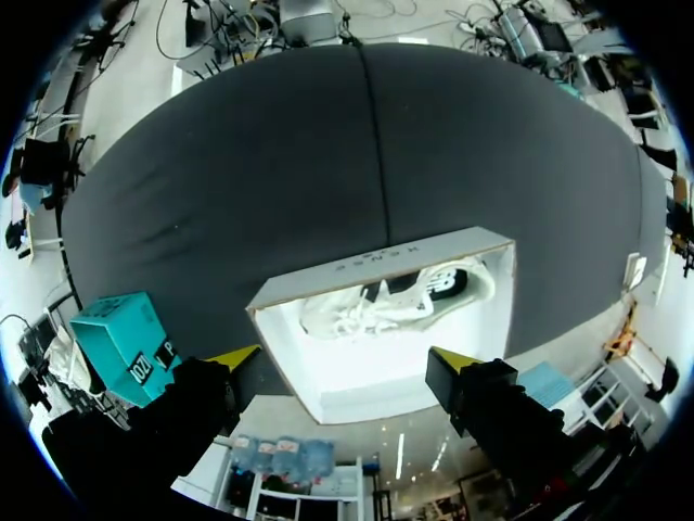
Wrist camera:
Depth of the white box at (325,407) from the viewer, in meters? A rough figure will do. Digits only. 0.41
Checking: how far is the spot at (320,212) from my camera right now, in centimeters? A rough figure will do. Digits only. 34
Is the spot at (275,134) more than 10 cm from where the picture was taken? Yes
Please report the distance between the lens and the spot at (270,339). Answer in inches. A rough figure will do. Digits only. 12
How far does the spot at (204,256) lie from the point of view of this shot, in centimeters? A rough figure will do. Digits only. 36
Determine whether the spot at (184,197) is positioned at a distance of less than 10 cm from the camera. No
